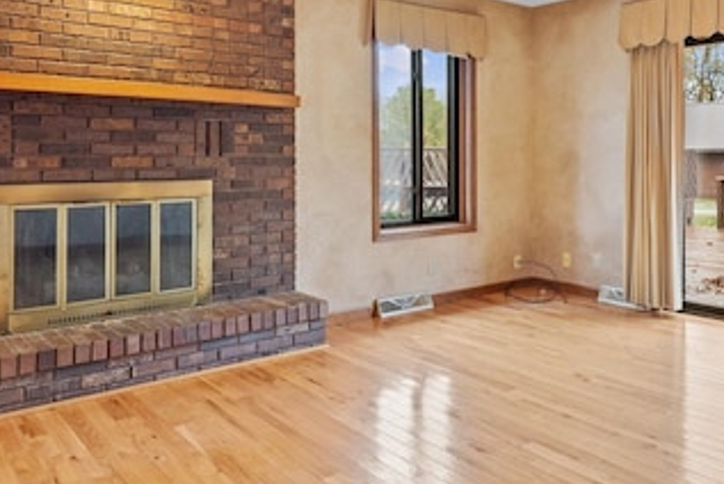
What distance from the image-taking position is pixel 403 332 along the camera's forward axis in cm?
463

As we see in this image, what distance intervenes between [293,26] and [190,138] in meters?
0.99

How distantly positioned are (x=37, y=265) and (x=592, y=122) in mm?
3829

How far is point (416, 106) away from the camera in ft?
17.2

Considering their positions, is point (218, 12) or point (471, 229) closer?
point (218, 12)

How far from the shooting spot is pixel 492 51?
5411mm

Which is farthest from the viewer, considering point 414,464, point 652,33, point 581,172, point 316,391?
point 581,172

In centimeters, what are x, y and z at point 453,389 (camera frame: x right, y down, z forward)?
(48, 73, 349)

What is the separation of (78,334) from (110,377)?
0.27 metres

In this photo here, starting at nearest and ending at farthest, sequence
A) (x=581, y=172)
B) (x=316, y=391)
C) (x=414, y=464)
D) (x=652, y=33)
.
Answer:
(x=414, y=464) < (x=316, y=391) < (x=652, y=33) < (x=581, y=172)

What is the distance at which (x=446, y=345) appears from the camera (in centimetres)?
425

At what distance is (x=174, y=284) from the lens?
4265mm

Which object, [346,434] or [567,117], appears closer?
[346,434]

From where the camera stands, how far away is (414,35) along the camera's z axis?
16.1ft

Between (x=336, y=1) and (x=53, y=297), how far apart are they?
2463mm

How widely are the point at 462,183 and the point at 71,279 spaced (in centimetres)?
282

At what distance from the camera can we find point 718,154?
14.5 ft

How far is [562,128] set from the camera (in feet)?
17.9

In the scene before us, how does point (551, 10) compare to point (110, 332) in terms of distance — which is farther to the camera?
point (551, 10)

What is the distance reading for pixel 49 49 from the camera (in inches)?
148

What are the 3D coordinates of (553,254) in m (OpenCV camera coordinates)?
(1.64, 0.11, 5.66)

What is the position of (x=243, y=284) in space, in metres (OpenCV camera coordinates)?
(-0.69, 0.24, 4.49)

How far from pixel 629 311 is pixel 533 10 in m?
2.69
